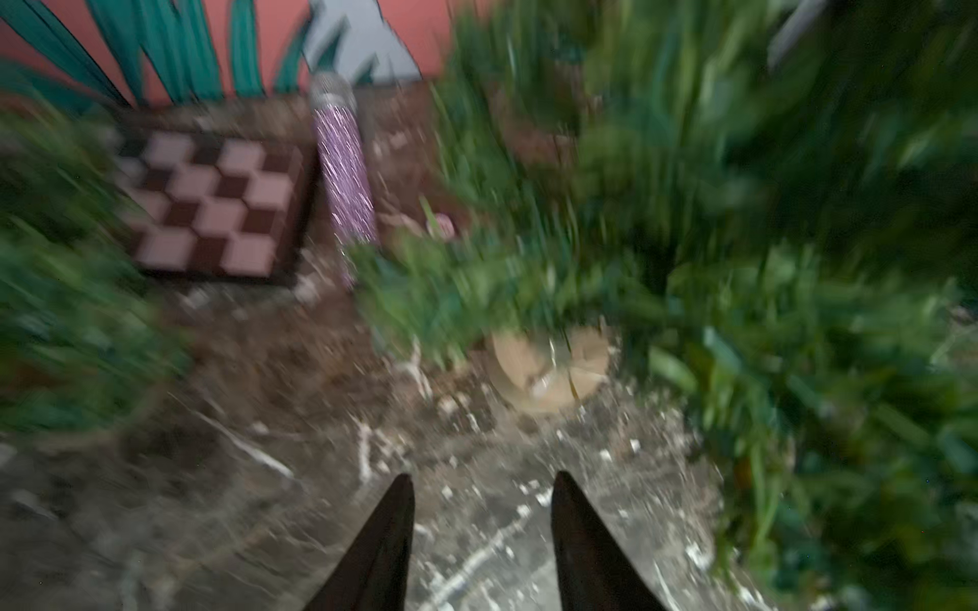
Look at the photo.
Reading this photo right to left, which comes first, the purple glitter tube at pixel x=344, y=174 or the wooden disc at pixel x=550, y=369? The wooden disc
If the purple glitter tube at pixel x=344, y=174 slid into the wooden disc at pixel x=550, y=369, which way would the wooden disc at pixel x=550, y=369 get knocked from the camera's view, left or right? Right
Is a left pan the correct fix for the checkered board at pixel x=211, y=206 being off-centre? Yes
